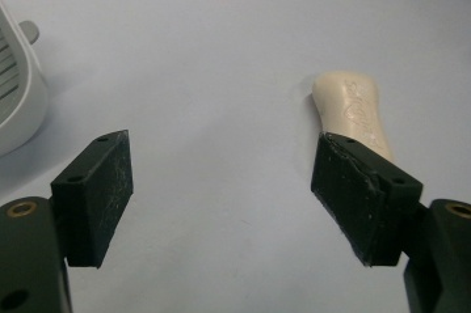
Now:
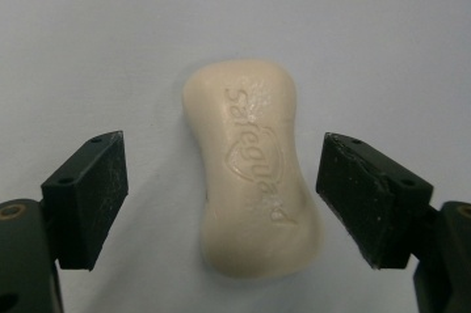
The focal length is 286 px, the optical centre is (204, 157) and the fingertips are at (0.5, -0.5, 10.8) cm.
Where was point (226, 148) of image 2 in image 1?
[345, 107]
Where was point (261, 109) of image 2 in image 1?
[364, 92]
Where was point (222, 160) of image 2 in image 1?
[341, 112]
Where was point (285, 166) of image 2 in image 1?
[376, 122]
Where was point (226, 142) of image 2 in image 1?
[344, 104]
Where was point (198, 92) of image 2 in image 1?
[327, 80]
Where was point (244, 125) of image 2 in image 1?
[355, 98]
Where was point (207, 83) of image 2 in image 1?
[334, 76]
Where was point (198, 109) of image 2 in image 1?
[326, 88]
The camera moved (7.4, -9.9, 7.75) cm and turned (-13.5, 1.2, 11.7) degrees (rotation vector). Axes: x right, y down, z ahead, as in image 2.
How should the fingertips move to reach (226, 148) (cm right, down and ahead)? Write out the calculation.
In image 1: (345, 107)
Lens distortion: small
Without the rotation = (345, 107) rotated by (13.5, -1.2, -11.7) degrees = (328, 4)
Shift in y = 4 − 148 = -144 px
Pixels from centre = 4 − 157 = -153 px
Depth = (focal length × move down − pixels from centre × move ahead) / shift = (286 × (-9.9) − (-153) × 7.75) / (-144) = (-2831.4 − (-1185.75)) / (-144) = -1645.65 / (-144) = 11.4 cm
Right of the camera = (x − centre x) × depth / focal length = (226 − 204) × 11.4 / 286 = 0.9 cm
Down from the camera = (y − centre y) × depth / focal length = (148 − 157) × 11.4 / 286 = -0.4 cm
Offset = (right, down, depth) − fingertips = (0.9, -0.4, 11.4) − (0.5, -0.5, 10.8) = (0.4, 0.1, 0.6) cm
If I closed now, would that point be between the fingertips? maybe
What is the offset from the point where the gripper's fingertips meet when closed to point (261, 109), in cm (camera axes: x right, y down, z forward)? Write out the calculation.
In image 1: (364, 92)
Lens distortion: small
Without the rotation = (364, 92) rotated by (13.5, -1.2, -11.7) degrees = (347, -18)
Shift in y = -18 − 109 = -127 px
Pixels from centre = -18 − 157 = -175 px
Depth = (focal length × move down − pixels from centre × move ahead) / shift = (286 × (-9.9) − (-175) × 7.75) / (-127) = (-2831.4 − (-1356.25)) / (-127) = -1475.15 / (-127) = 11.6 cm
Right of the camera = (x − centre x) × depth / focal length = (261 − 204) × 11.6 / 286 = 2.3 cm
Down from the camera = (y − centre y) × depth / focal length = (109 − 157) × 11.6 / 286 = -1.9 cm
Offset = (right, down, depth) − fingertips = (2.3, -1.9, 11.6) − (0.5, -0.5, 10.8) = (1.8, -1.4, 0.8) cm
If I closed now, would that point be between the fingertips? maybe
